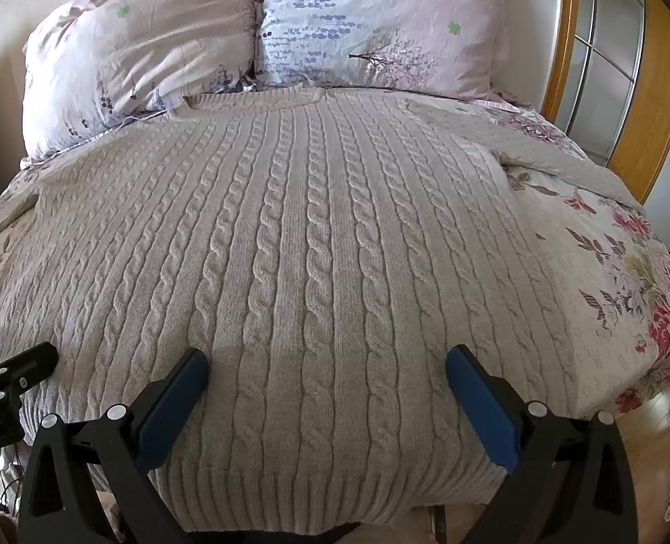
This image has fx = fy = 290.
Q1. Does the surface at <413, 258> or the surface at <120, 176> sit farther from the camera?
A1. surface at <120, 176>

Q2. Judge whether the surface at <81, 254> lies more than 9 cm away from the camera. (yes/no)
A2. Yes

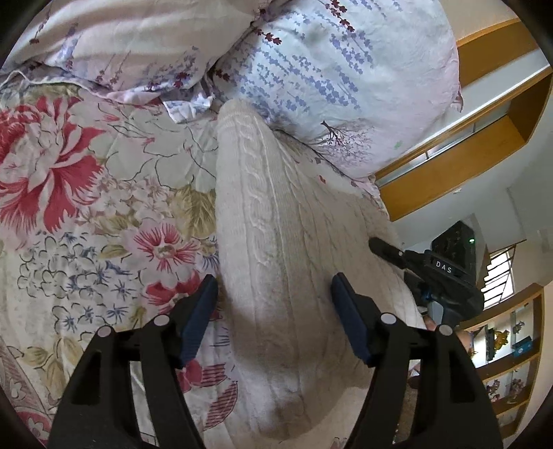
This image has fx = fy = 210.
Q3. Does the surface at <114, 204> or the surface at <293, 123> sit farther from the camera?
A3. surface at <293, 123>

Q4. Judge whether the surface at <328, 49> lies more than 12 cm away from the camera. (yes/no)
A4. Yes

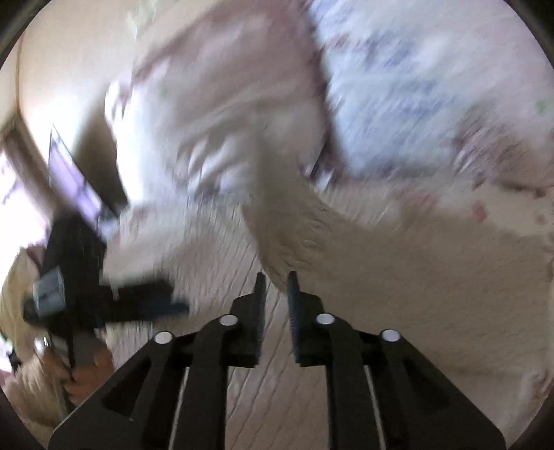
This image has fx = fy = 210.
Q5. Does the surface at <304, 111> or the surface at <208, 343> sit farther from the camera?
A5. surface at <304, 111>

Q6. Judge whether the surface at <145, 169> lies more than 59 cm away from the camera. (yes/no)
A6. No

